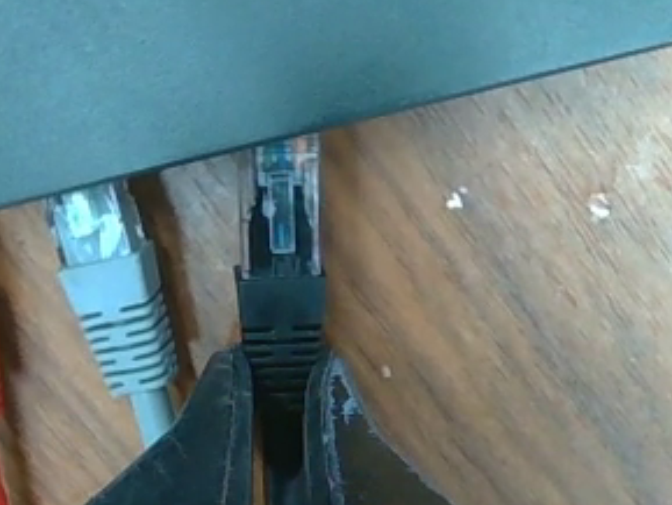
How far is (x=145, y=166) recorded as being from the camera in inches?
4.67

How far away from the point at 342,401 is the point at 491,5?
0.05 m

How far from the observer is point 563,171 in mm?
143

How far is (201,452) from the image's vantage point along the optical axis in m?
0.10

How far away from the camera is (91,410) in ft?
0.52

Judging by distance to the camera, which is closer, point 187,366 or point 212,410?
point 212,410

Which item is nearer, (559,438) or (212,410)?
(212,410)

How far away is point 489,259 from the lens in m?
0.15

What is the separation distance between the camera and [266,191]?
132mm

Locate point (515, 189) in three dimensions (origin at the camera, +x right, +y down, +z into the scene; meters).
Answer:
(0.028, -0.010, 0.144)

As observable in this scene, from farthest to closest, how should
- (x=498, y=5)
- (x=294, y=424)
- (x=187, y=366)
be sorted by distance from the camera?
(x=187, y=366)
(x=294, y=424)
(x=498, y=5)

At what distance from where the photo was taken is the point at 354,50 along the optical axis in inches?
4.49

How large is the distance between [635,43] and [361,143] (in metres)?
0.04

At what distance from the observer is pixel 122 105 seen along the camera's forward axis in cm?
11.7

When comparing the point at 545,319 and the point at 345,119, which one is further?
the point at 545,319

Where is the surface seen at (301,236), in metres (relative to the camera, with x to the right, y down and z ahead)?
(-0.005, -0.002, 0.134)

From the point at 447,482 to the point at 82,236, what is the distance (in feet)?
0.24

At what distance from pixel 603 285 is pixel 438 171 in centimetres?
3.2

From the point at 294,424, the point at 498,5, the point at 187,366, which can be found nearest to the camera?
the point at 498,5

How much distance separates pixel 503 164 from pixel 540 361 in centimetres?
3.3

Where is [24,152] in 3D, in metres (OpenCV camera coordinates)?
(-0.041, -0.013, 0.119)

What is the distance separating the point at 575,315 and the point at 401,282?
0.03 metres

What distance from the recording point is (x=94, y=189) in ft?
0.44
